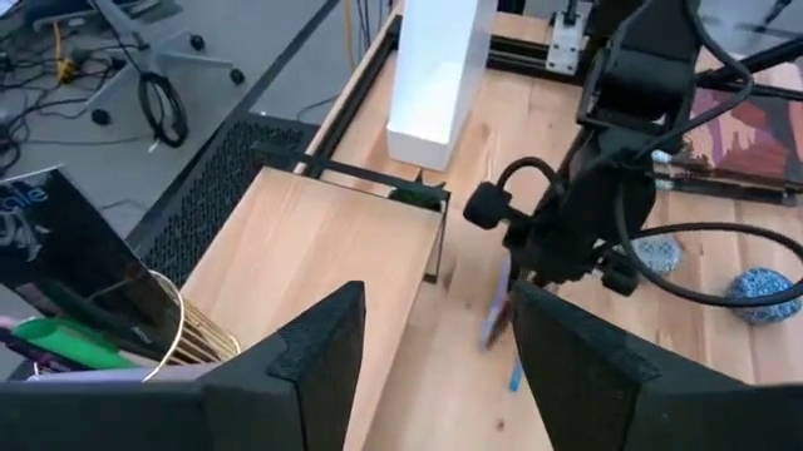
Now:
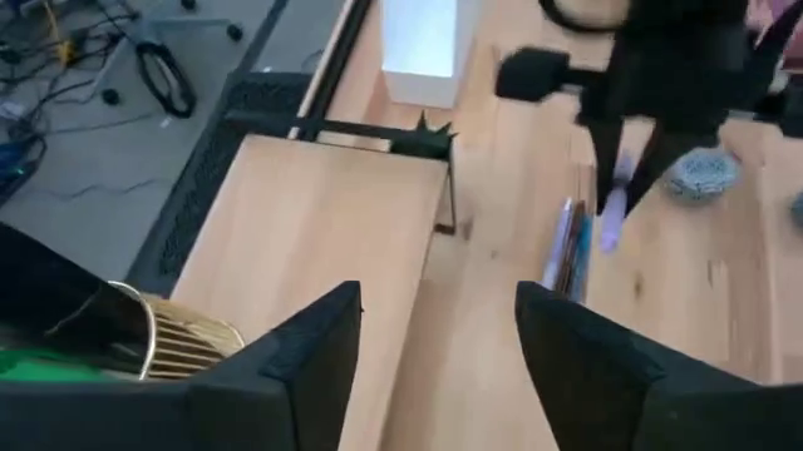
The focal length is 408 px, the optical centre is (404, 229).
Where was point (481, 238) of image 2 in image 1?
[457, 289]
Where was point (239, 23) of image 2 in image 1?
[242, 68]
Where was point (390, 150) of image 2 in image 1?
[389, 197]
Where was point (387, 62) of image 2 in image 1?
[391, 122]
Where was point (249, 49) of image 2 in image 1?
[248, 93]
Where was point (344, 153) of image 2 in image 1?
[348, 193]
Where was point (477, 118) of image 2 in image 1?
[465, 183]
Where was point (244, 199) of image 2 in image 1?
[254, 222]
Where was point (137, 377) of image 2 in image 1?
[147, 364]
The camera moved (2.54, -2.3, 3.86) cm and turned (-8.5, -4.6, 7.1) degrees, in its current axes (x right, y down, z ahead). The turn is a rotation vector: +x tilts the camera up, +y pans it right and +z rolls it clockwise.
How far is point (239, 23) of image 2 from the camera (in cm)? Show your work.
In image 1: (242, 68)
Lens distortion: small
With the camera's turn undone = (242, 68) rotated by (8.5, 4.6, -7.1) degrees = (246, 21)
Disparity in x = 246 − 239 = 7 px, too small to triangulate
Depth ≈ 189.1 cm
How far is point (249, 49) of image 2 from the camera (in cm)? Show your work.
In image 1: (248, 93)
Lens distortion: small
With the camera's turn undone = (248, 93) rotated by (8.5, 4.6, -7.1) degrees = (257, 47)
Disparity in x = 257 − 249 = 8 px, too small to triangulate
Depth ≈ 181.4 cm
